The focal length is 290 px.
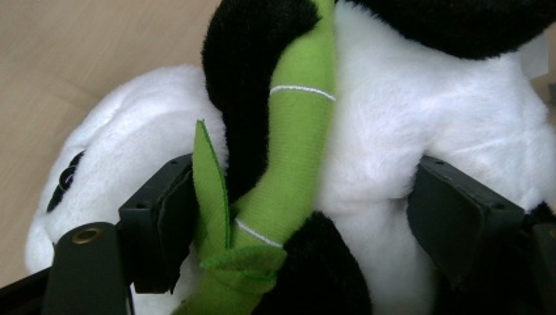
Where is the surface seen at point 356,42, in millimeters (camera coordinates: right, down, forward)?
(27, -40, 98)

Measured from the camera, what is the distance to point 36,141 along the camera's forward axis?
21.4 centimetres

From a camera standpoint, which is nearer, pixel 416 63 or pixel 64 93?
pixel 416 63

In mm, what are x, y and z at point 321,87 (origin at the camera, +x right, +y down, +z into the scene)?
(11, -18, 73)

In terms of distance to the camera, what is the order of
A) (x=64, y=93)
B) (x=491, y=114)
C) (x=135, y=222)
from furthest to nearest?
(x=64, y=93) > (x=491, y=114) > (x=135, y=222)

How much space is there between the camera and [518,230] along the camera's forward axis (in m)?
0.06

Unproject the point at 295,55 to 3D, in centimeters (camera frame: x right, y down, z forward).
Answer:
(0.5, -2.8, 7.8)

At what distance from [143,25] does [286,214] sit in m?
0.22

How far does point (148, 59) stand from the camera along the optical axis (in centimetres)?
21.6

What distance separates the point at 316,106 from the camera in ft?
0.24

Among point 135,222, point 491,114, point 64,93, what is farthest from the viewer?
point 64,93

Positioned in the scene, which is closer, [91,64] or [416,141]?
[416,141]

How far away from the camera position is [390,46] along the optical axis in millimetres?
96

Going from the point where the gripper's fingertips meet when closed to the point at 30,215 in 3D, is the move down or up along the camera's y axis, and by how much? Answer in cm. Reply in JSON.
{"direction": "down", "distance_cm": 3.5}

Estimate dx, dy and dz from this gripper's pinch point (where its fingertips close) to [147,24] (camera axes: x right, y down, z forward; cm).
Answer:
(-11.2, -11.2, 10.8)

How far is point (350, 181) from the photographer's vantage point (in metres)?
0.08

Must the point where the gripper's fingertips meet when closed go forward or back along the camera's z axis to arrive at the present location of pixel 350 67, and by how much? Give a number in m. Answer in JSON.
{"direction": "back", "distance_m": 0.018}

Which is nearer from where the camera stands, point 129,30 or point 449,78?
point 449,78

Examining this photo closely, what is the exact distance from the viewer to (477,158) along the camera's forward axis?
8.6 centimetres

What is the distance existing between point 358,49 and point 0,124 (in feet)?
0.89

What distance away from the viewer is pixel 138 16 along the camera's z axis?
223 mm

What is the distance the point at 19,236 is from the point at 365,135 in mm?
253

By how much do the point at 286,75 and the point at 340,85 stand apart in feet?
0.06

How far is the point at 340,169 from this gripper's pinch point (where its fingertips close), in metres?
0.03

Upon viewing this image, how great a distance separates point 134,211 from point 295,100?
0.05 m

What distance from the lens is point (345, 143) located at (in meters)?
0.08

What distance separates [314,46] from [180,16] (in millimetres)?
185
